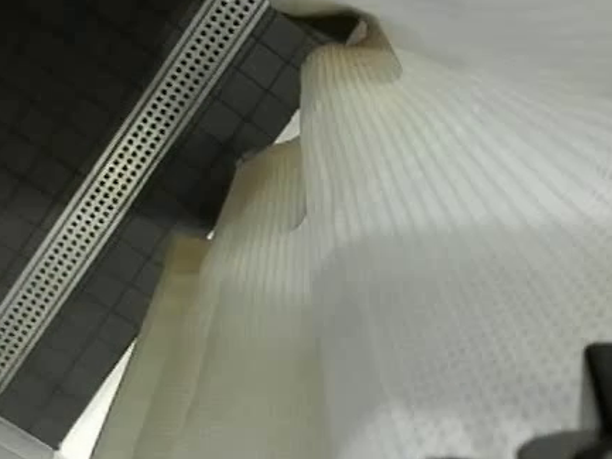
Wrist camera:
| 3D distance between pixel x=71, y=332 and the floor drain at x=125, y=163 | 28 cm |
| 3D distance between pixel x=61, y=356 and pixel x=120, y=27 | 50 cm |
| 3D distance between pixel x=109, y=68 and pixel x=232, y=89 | 16 cm |
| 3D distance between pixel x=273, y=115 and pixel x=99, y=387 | 50 cm |
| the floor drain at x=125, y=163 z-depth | 154 cm |
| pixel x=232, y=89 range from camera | 151 cm |
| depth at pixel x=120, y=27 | 148 cm |
